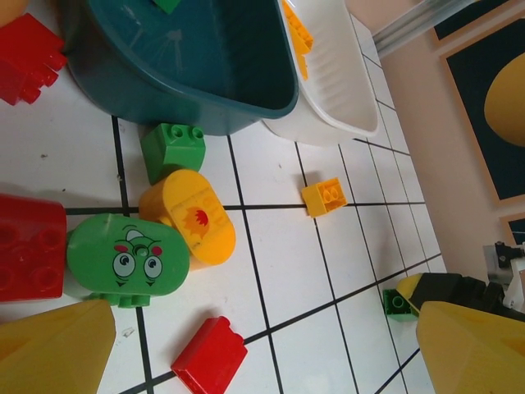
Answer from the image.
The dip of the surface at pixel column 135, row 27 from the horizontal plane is 1 degree.
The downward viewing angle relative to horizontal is 40 degrees.
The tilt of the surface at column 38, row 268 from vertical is 86 degrees.
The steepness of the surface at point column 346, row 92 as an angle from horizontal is 88 degrees.
